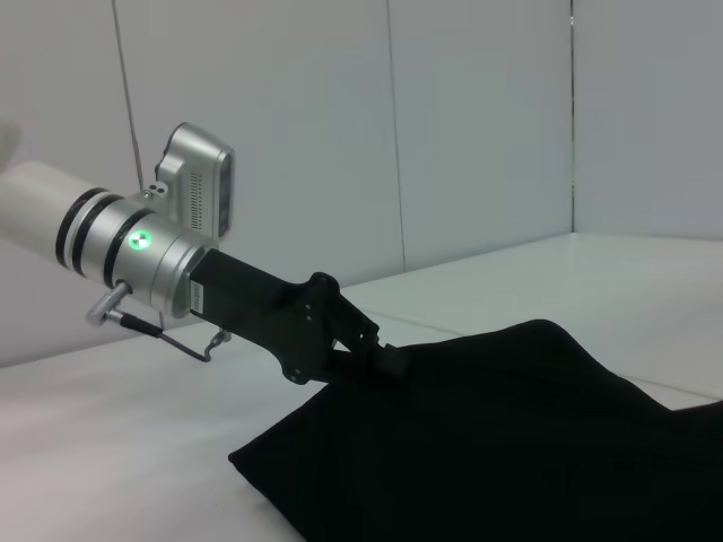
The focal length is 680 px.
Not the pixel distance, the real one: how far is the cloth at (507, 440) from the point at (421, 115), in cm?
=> 68.1 centimeters.
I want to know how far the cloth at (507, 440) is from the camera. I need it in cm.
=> 44.1 centimeters.
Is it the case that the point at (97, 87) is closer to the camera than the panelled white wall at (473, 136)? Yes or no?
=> Yes.
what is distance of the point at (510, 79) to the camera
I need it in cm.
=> 112.2 centimeters.
